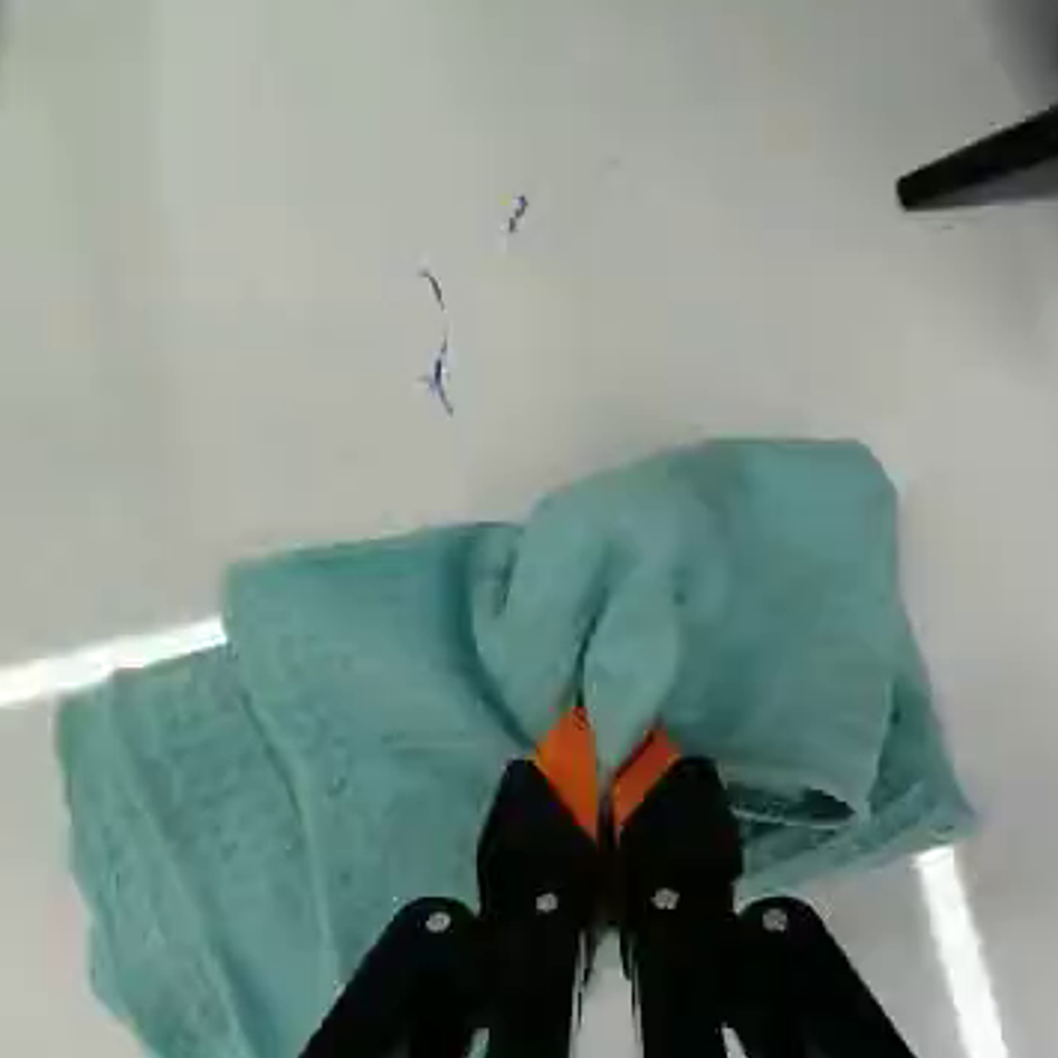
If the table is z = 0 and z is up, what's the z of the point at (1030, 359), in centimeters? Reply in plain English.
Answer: It's 0.0 centimeters up.
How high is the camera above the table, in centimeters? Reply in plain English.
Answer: It's 21.9 centimeters up.
